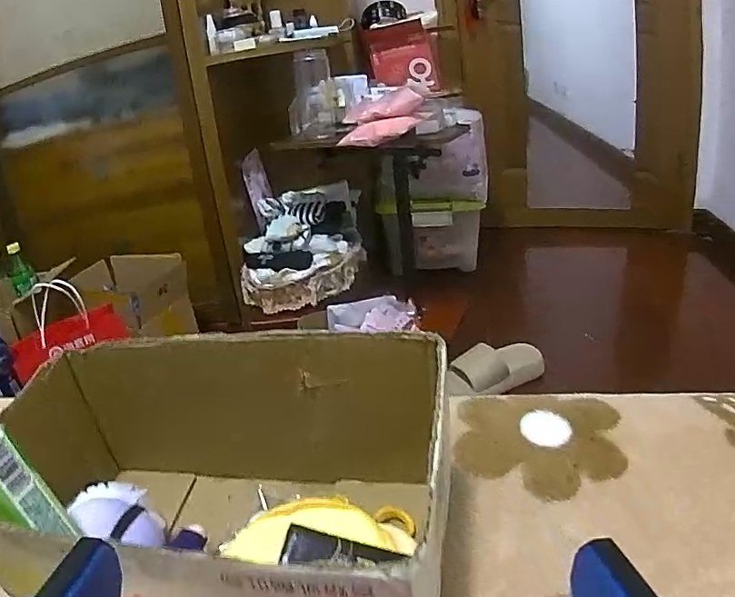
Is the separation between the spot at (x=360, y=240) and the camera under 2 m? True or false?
True.
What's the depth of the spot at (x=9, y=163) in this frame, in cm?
Approx. 135.2 cm.
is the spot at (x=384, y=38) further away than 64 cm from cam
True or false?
True.
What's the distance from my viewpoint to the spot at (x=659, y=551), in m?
Approx. 0.258 m.
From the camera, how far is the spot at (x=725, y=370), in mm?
Approx. 1170 mm.
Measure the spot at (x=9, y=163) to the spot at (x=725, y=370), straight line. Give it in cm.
Approx. 198.9 cm.
